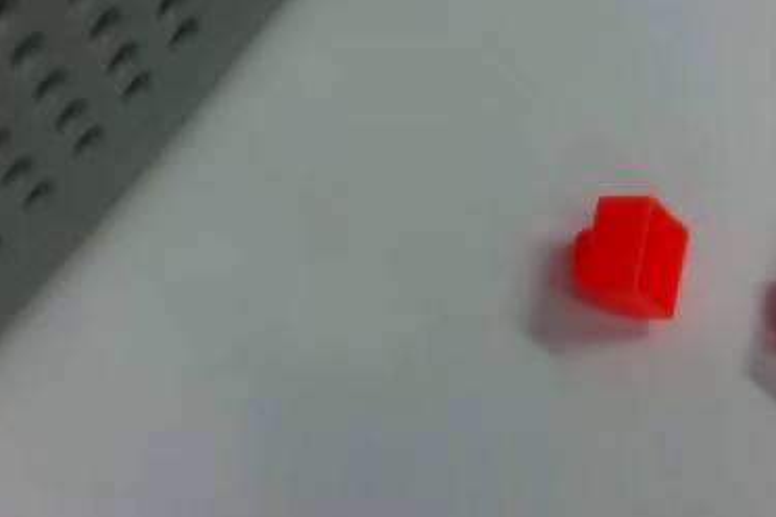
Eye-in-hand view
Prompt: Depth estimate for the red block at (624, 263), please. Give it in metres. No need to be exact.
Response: 0.20 metres.

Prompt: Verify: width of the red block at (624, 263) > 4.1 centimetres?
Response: no

